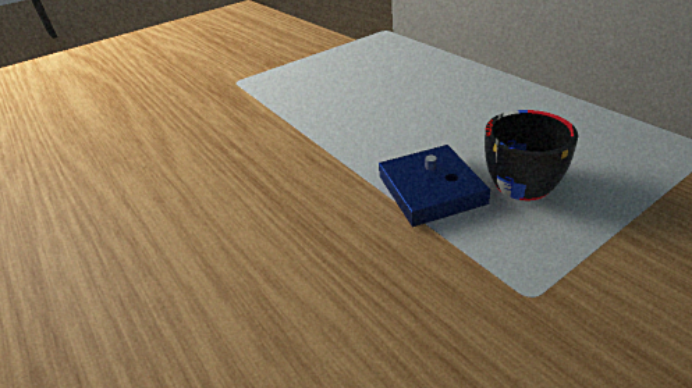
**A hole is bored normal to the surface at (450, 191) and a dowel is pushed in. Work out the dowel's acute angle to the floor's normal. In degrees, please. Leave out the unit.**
1

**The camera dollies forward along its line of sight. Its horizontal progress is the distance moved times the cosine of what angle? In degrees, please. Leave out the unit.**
38

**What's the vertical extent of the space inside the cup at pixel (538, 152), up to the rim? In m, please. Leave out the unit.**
0.042

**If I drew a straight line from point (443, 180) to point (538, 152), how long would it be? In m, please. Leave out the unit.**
0.069

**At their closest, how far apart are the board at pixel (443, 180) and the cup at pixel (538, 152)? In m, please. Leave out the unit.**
0.008

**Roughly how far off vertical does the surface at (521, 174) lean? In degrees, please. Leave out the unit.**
7

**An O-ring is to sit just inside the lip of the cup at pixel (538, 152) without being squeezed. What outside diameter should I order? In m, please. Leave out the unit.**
0.052

